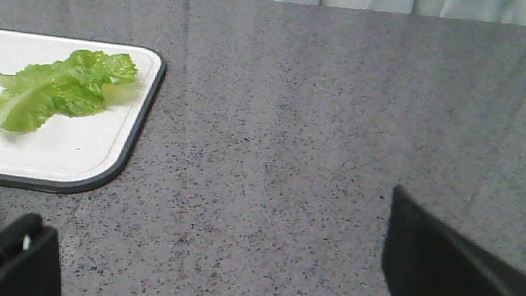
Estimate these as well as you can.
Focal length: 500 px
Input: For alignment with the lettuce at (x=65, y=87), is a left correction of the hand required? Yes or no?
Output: yes
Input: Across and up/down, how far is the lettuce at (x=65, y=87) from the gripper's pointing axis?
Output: 5.7 in left, 3.1 in down
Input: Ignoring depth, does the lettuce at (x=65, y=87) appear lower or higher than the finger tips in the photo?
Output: higher
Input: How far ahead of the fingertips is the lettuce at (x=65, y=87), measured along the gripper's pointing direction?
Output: 14.1 in
